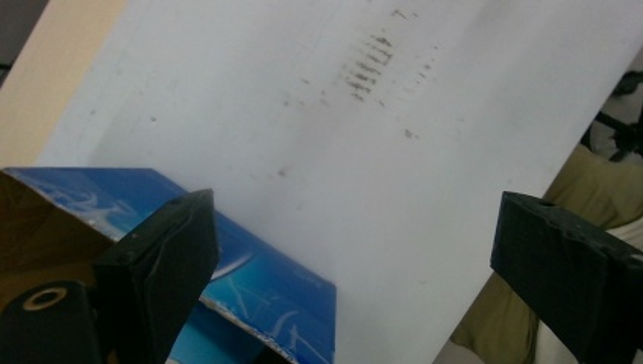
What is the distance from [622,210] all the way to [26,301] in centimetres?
60.7

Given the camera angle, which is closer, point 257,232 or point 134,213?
point 134,213

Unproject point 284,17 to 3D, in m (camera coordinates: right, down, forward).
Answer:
(-0.041, -0.180, 0.357)

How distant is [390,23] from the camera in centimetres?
35.5

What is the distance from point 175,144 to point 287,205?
14.2 cm

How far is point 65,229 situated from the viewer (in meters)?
0.293

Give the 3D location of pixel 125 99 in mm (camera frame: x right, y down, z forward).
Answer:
(-220, -93, 365)

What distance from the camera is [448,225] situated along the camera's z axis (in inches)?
14.31

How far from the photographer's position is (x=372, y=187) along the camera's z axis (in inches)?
14.28

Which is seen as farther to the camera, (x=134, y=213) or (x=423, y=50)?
(x=423, y=50)

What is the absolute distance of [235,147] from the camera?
364mm

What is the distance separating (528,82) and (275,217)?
1.030 ft

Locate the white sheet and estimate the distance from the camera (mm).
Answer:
(425,175), 362 mm

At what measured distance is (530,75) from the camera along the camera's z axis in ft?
1.166

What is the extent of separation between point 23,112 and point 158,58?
17.9cm

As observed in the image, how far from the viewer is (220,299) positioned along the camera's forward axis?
21.0 centimetres

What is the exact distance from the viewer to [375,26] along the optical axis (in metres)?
0.356

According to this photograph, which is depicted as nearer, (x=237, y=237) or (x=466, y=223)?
(x=237, y=237)
